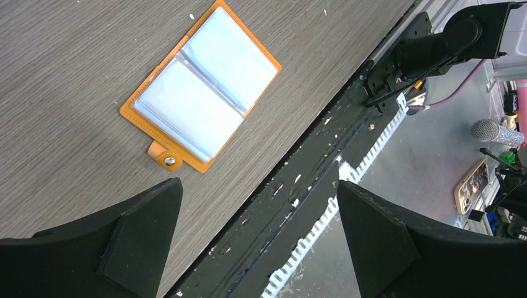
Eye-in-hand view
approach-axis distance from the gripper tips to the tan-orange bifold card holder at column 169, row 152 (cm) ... 8.9
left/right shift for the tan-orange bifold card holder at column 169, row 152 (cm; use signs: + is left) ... +9.1
